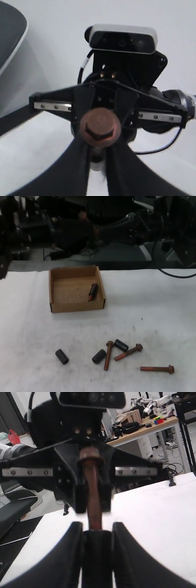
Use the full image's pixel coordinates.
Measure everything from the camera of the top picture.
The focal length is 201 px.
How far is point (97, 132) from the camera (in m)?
0.086
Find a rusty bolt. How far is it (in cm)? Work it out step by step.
Pixel: (99, 127)
Edges: (85, 113), (115, 142)
Apparent size = √((115 - 85)² + (142 - 113)²) = 42 px
Real size ≈ 1.9 cm
Depth = focal length × real size / apparent size = 201 × 1.9 / 42 = 9.1 cm
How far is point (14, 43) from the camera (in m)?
0.531
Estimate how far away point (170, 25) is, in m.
0.581
